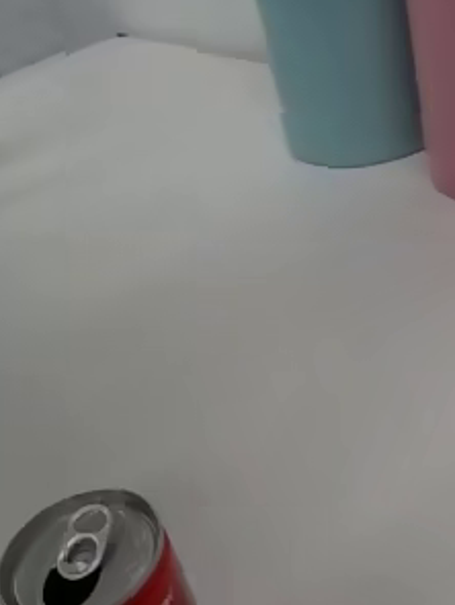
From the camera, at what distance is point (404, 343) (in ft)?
1.517

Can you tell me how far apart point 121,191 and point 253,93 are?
0.232 metres

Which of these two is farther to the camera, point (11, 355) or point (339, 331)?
point (11, 355)

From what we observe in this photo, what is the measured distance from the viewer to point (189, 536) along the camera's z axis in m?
0.374

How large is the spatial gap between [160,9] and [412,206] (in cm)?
64.9

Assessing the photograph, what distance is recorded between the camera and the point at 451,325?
0.468m

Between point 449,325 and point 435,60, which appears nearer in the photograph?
point 449,325

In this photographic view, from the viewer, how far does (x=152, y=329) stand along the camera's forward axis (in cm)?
53.6

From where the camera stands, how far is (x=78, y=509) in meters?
0.257

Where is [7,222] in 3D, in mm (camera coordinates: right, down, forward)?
(-194, -69, 739)

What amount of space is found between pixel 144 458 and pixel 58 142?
54.6cm

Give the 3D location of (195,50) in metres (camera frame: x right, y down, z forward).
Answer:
(-0.039, -0.324, 1.084)

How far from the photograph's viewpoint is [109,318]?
0.561m

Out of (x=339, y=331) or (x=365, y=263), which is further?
(x=365, y=263)

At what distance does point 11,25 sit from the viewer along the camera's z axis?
1573 millimetres

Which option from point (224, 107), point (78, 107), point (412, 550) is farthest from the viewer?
point (78, 107)

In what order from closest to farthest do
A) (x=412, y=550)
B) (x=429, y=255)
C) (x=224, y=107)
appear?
1. (x=412, y=550)
2. (x=429, y=255)
3. (x=224, y=107)

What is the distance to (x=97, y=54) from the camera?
3.850 ft

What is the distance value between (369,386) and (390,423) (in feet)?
0.109

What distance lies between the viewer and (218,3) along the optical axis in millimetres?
1011

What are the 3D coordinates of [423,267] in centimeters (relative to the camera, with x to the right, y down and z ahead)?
(12.9, -2.2, 52.8)

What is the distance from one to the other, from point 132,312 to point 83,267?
93 millimetres

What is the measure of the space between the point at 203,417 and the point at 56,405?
0.323 ft
